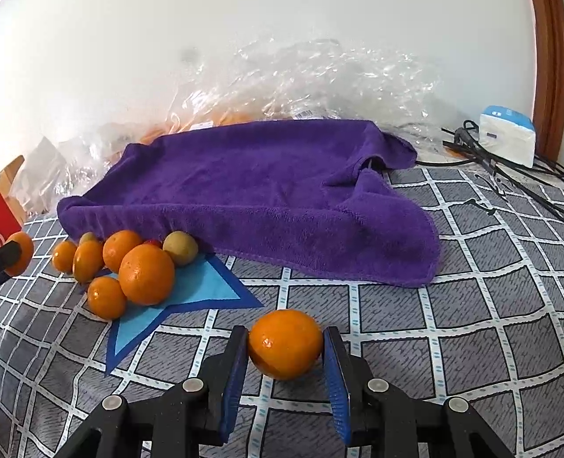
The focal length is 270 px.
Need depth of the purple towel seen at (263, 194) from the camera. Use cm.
24.9 cm

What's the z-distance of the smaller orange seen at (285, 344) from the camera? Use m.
0.099 m

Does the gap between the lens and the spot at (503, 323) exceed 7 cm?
Yes

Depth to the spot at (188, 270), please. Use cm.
19.3 cm

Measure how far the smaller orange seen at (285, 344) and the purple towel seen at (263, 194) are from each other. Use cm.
17.0 cm

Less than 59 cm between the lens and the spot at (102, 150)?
Yes

